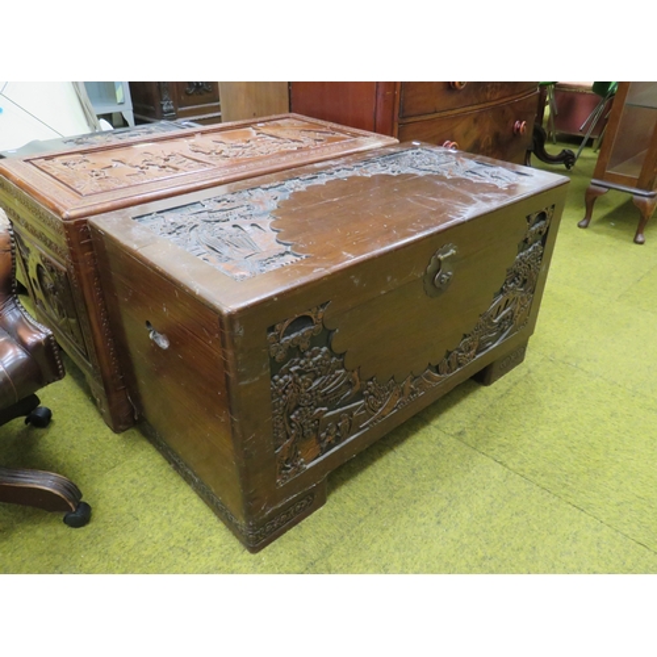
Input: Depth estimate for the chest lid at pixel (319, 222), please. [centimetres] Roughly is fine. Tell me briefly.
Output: About 182 cm from the camera.
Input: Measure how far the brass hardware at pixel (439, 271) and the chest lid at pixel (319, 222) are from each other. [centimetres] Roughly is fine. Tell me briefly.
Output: 29 cm or so.
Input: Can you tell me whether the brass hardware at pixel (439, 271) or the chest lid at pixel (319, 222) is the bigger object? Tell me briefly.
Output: The chest lid, in real size.
